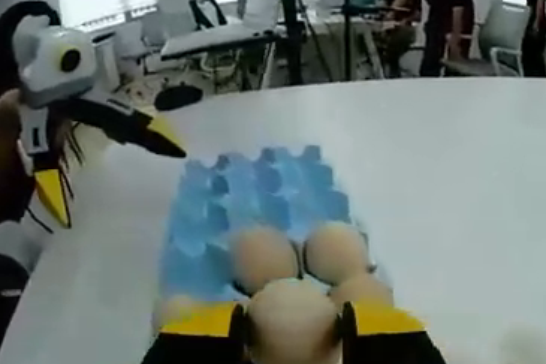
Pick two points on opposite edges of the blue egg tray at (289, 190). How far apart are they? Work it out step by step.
Actual size: about 14.4 cm
Edges: (166, 236), (351, 210)
Size in the image = sqrt((351 - 166)^2 + (236 - 210)^2) = 187 px
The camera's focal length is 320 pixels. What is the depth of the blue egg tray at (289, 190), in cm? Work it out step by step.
Distance from the camera = focal length * actual size / size in the image = 320 * 14.4 / 187 = 24.6 cm
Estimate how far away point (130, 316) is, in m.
0.184
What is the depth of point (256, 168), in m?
0.317
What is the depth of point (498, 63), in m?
1.720
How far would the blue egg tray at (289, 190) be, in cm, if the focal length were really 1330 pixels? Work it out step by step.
Distance from the camera = focal length * actual size / size in the image = 1330 * 14.4 / 187 = 102.4 cm
